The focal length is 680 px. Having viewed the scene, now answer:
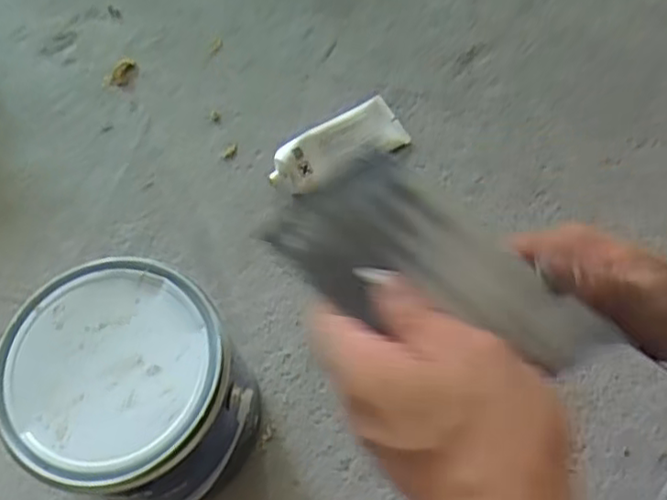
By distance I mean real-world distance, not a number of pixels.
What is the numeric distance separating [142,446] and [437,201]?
352 mm

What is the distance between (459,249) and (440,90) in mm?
436

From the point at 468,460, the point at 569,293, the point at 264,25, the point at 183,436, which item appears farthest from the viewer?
the point at 264,25

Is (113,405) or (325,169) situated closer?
(113,405)

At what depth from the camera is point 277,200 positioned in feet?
2.056

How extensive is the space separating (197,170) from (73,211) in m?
0.120

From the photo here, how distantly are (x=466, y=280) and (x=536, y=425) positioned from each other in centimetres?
7.7

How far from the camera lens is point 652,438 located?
0.550 meters

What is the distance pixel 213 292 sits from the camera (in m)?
0.603

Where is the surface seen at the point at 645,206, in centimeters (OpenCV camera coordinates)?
(29.4, -4.1, 64.2)

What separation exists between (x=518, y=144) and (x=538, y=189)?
55mm

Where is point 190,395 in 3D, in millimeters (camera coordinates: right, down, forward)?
(-86, 87, 411)

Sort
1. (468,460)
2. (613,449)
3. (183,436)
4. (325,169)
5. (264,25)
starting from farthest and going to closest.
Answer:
(264,25) > (325,169) > (613,449) > (183,436) > (468,460)

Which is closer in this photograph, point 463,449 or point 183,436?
point 463,449

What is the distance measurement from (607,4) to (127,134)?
56.7 cm

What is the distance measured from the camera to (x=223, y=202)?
639 mm

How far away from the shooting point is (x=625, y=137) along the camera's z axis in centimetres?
67.5

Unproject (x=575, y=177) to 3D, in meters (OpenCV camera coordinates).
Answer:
(0.234, -0.070, 0.660)

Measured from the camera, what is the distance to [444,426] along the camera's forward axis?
0.230 m

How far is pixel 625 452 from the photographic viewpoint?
1.787 feet

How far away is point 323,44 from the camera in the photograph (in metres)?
0.672

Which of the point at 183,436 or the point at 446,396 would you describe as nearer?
the point at 446,396

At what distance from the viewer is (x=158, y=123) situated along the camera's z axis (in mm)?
673
